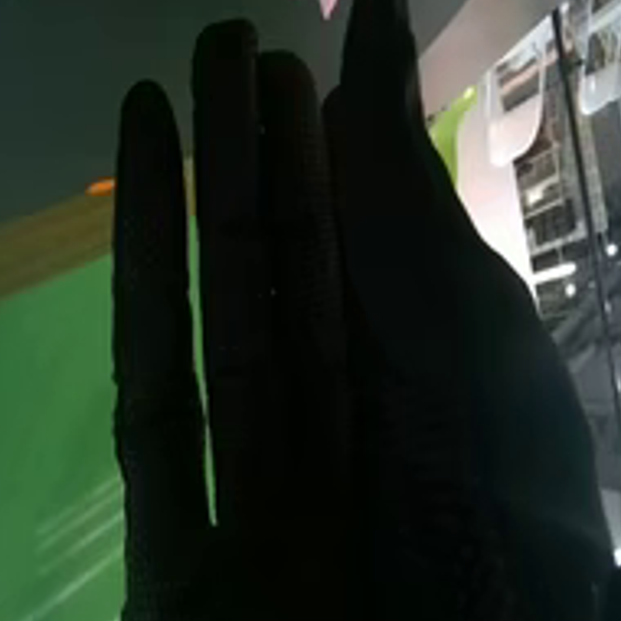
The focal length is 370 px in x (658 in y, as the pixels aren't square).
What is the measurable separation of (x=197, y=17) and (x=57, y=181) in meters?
0.120

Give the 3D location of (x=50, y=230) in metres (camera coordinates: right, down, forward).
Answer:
(-0.199, -0.034, 0.274)

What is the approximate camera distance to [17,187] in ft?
0.708

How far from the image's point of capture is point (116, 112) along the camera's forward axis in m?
0.210

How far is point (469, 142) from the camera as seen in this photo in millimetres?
2948

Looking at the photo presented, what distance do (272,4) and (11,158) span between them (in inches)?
5.95

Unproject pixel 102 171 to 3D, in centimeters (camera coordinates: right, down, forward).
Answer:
(-14.3, -5.4, 24.9)

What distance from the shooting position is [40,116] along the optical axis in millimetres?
182

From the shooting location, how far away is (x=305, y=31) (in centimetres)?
24.7

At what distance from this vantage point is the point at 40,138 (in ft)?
0.639

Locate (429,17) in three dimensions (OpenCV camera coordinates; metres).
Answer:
(0.101, -0.140, 0.319)

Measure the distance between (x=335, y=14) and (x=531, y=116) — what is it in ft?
8.402

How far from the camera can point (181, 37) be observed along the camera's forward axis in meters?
0.192

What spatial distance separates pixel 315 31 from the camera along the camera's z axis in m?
0.253

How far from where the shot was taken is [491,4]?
1.188 feet
